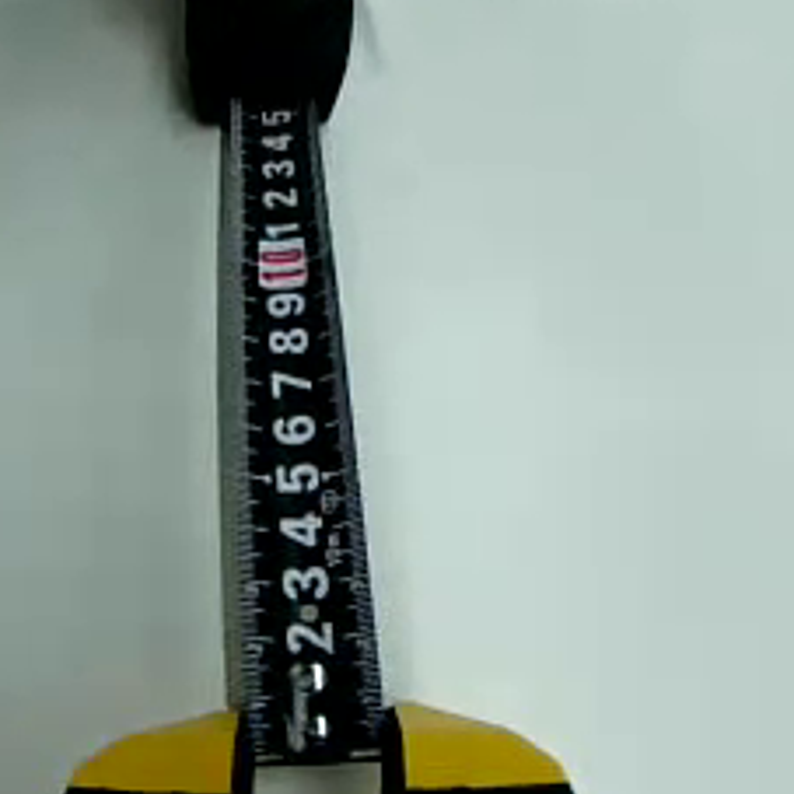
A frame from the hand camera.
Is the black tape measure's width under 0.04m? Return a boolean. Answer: True
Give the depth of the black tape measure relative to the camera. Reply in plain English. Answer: That's 0.121m.
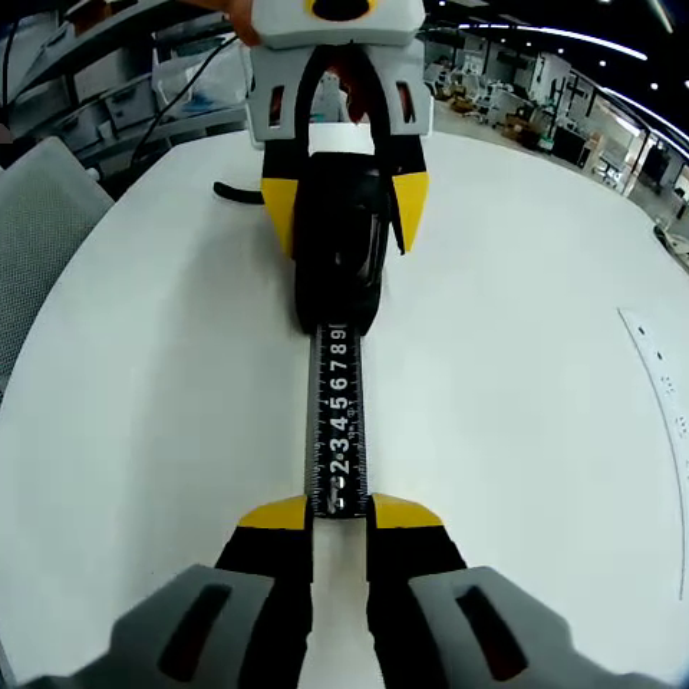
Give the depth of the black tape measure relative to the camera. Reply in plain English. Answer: That's 0.116m.
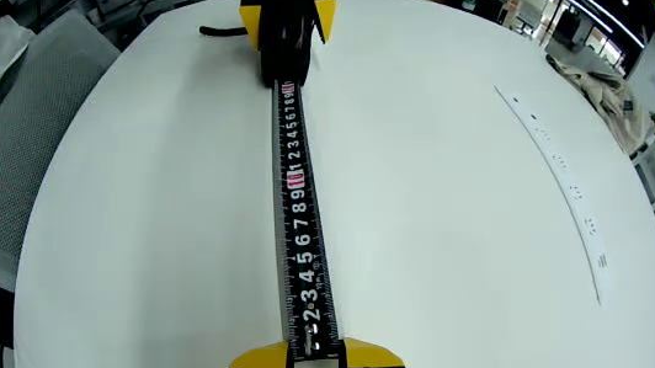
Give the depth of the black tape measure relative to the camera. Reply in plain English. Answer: That's 0.116m.
